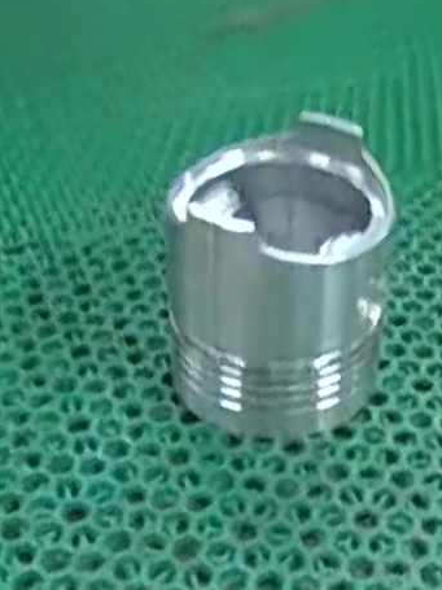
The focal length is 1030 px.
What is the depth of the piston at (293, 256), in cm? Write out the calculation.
Edge pixels: (301, 112), (301, 438)
Actual size: about 13.0 cm
Size in the image = 438 - 112 = 326 px
Distance from the camera = focal length * actual size / size in the image = 1030 * 13.0 / 326 = 41.1 cm
